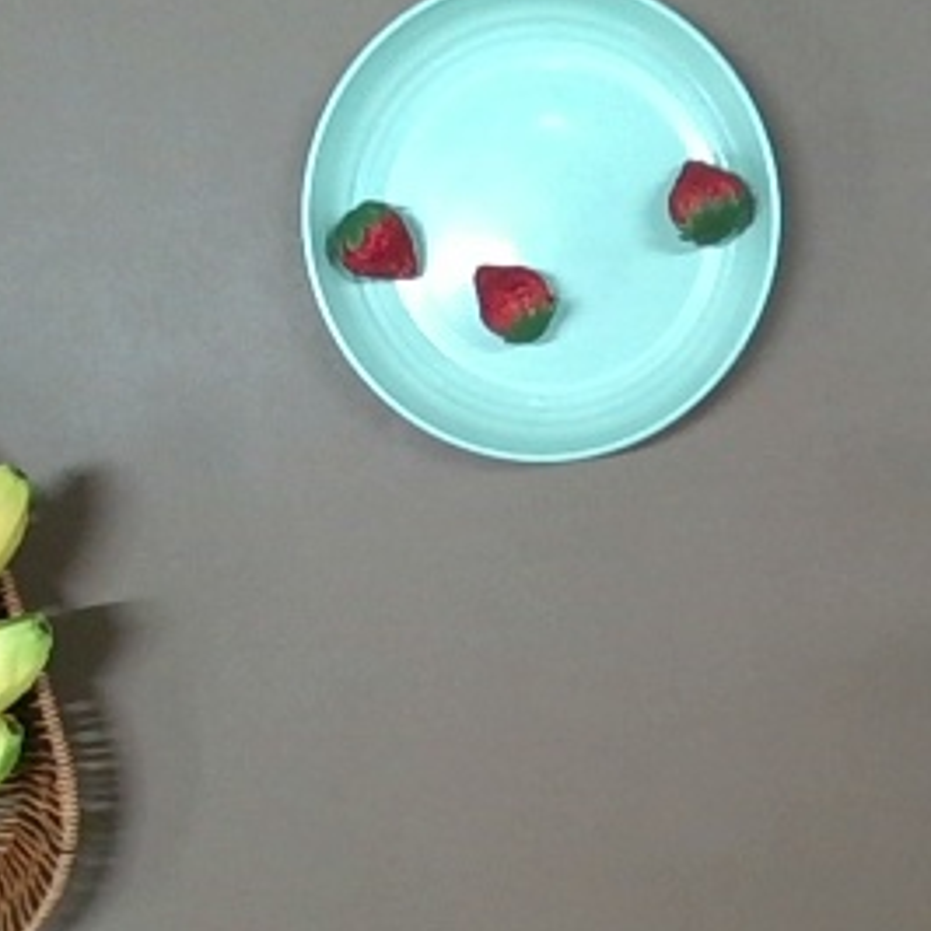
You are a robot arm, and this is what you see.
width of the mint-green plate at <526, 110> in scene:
20.0cm
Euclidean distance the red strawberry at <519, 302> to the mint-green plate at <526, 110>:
8.5cm
